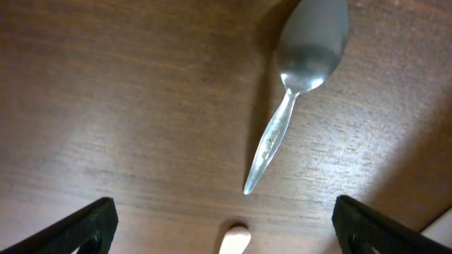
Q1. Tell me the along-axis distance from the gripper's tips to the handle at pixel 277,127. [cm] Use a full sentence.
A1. The handle at pixel 277,127 lies ahead of the gripper tips, along the gripper axis, by 4.0 centimetres.

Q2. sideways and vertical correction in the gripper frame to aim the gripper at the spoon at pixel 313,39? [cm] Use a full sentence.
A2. In the tool frame, pointing the fingers straight at the spoon at pixel 313,39 calls for a shift of 3.8 centimetres right and 6.3 centimetres up.

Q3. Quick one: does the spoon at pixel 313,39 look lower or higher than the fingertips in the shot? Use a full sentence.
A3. In the shot, the spoon at pixel 313,39 appears higher than the fingertips.

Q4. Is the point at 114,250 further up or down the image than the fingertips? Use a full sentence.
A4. In the image, the point at 114,250 appears further down.

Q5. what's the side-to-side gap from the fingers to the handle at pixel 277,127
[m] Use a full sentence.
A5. I need to move sideways to line up with the handle at pixel 277,127, and the move is 0.028 metres right.

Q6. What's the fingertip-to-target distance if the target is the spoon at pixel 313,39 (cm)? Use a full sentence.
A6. Measured from the fingertips, the spoon at pixel 313,39 is 8.0 centimetres away.

